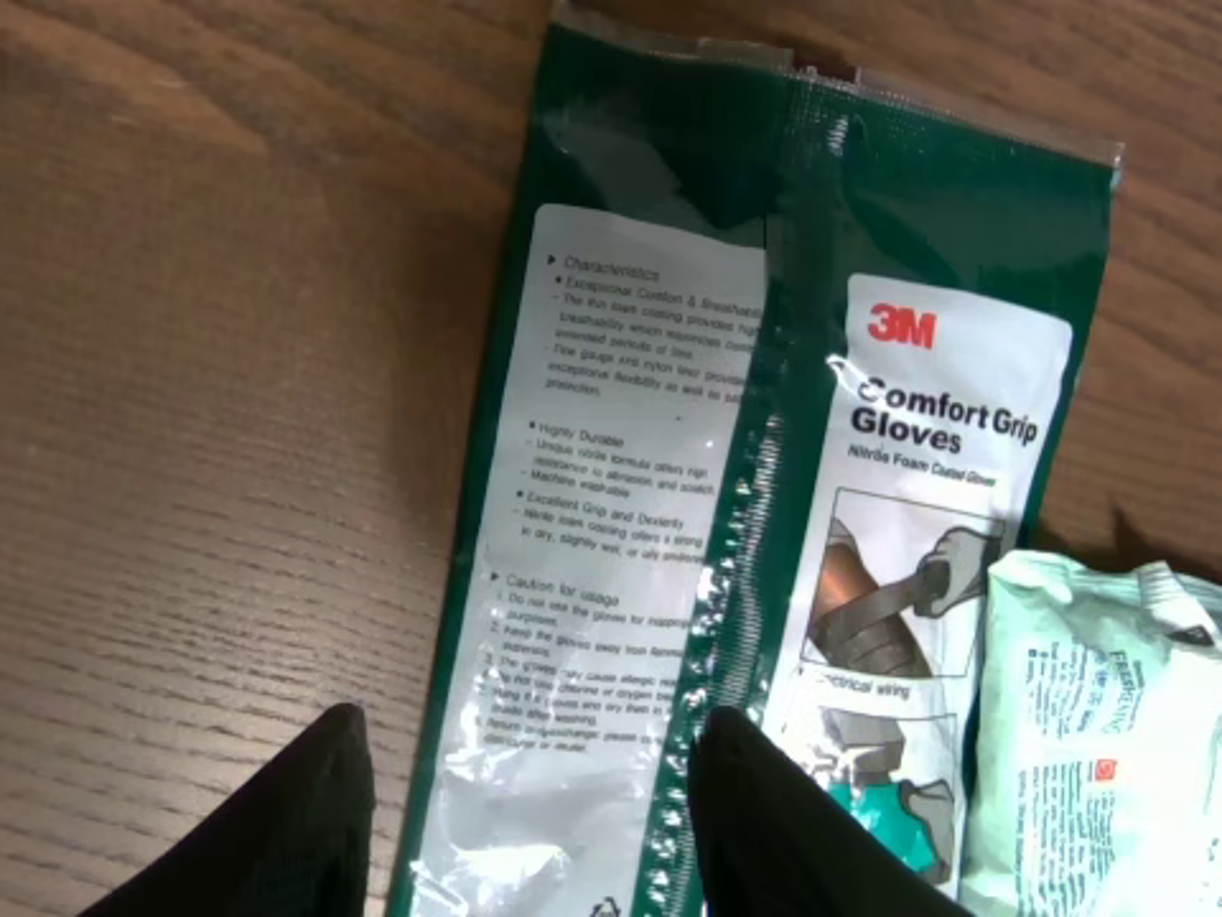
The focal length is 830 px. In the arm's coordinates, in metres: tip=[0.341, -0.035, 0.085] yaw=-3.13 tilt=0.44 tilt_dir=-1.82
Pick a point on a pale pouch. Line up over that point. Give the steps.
Pale pouch: at (1144, 739)
Going straight down, the gripper lands at: (472, 601)
Offset right in the picture ≈ 0.150 m
Offset up in the picture ≈ -0.031 m
Picture right, in the arm's axes = (cos(yaw), sin(yaw)) = (cos(-3.13), sin(-3.13)) = (-1.000, -0.012)
Picture up, in the arm's axes = (-sin(yaw), cos(yaw)) = (0.012, -1.000)
Move = offset right · picture right + offset up · picture up = 0.150 · (-1.000, -0.012) + (-0.031) · (0.012, -1.000) = (-0.150, 0.029) m
Goal = tip + move = (0.341, -0.035) + (-0.150, 0.029) = (0.191, -0.006) m
Length of the move = √((-0.150)² + 0.029²) = 0.153 m
Lined up before moving (within 0.02 m)? 0.153 ≥ 0.02, so no
